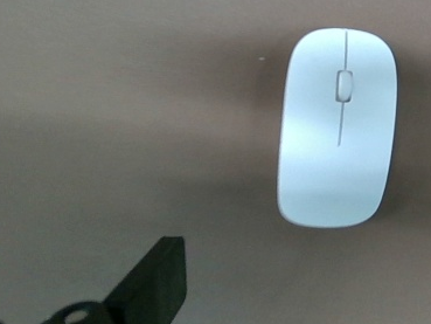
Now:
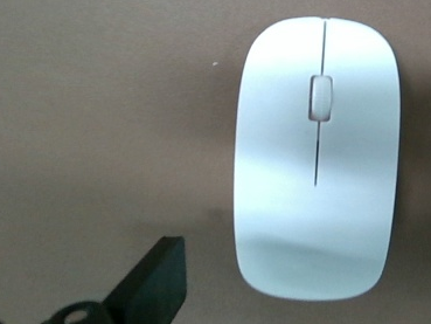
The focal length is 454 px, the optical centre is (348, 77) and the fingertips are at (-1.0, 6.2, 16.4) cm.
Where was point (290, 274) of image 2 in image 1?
[314, 209]
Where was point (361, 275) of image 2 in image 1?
[364, 209]
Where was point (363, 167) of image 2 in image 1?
[372, 134]
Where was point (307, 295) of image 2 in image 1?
[325, 224]
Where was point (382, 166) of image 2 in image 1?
[384, 133]
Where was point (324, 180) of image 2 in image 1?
[344, 143]
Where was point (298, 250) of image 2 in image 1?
[323, 192]
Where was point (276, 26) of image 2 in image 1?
[312, 34]
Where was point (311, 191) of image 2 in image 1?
[335, 151]
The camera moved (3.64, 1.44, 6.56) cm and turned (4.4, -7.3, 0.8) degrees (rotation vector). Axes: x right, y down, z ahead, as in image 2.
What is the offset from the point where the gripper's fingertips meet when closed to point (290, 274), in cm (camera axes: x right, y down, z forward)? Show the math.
Same point in image 1: (314, 209)
Lens distortion: small
Without the rotation = (314, 209) rotated by (-4.4, 7.3, -0.8) degrees = (374, 248)
Disparity in x = 374 - 290 = 84 px
Pixels from centre = 374 - 348 = 26 px
Depth = (focal length · move right - pixels from centre · move ahead) / disparity = (454 · 3.64 - 26 · 6.56) / 84 = (1652.56 - 170.56) / 84 = 1482 / 84 = 17.6 cm
Right of the camera = (x - centre x) · depth / focal length = (290 - 348) · 17.6 / 454 = -2.2 cm
Down from the camera = (y - centre y) · depth / focal length = (274 - 77) · 17.6 / 454 = 7.6 cm
From the fingertips = (right, down, depth) - fingertips = (-2.2, 7.6, 17.6) - (-1.0, 6.2, 16.4) = (-1.2, 1.4, 1.2) cm
Between the fingers? maybe
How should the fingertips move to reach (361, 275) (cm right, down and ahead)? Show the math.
Same point in image 1: (364, 209)
Lens distortion: small
Without the rotation = (364, 209) rotated by (-4.4, 7.3, -0.8) degrees = (426, 249)
Disparity in x = 426 - 361 = 65 px
Pixels from centre = 426 - 348 = 78 px
Depth = (focal length · move right - pixels from centre · move ahead) / disparity = (454 · 3.64 - 78 · 6.56) / 65 = (1652.56 - 511.68) / 65 = 1140.88 / 65 = 17.6 cm
Right of the camera = (x - centre x) · depth / focal length = (361 - 348) · 17.6 / 454 = 0.5 cm
Down from the camera = (y - centre y) · depth / focal length = (275 - 77) · 17.6 / 454 = 7.7 cm
From the fingertips = (right, down, depth) - fingertips = (0.5, 7.7, 17.6) - (-1.0, 6.2, 16.4) = (1.5, 1.5, 1.2) cm
Between the fingers? maybe
